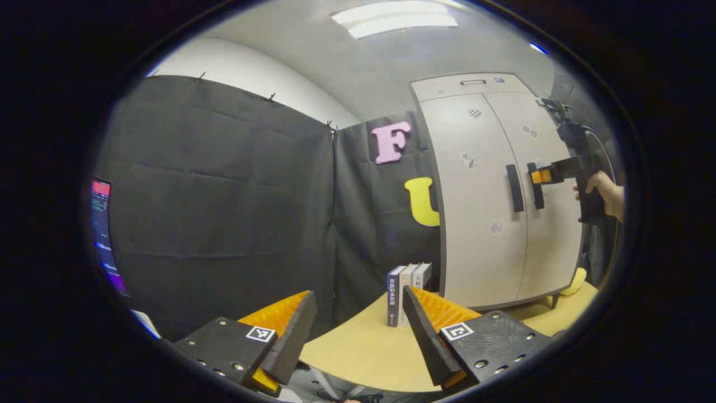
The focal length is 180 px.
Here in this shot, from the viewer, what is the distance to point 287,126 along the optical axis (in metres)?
1.052

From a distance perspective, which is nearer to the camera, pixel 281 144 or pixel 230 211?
pixel 230 211

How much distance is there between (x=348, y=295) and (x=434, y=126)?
1.382 metres

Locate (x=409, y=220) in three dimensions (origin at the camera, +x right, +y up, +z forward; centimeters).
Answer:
(34.6, -12.2, 113.0)

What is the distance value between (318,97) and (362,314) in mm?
2662

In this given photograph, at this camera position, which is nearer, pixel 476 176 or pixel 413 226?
pixel 476 176

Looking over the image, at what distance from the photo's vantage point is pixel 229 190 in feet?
2.277

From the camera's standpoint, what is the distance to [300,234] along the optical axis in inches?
40.84

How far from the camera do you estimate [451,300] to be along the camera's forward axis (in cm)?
43.6

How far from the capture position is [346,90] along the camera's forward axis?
2.259 m

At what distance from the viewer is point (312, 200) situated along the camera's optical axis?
1178mm

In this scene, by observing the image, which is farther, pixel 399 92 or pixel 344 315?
pixel 399 92

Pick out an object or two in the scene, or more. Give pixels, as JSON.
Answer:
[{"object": "table", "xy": [358, 347]}]

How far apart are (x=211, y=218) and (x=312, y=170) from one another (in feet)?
2.573

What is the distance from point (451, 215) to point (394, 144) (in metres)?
0.940

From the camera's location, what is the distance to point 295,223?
1019 mm

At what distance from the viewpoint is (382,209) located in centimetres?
122.2

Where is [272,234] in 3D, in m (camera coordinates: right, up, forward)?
(-0.455, -0.187, 0.878)
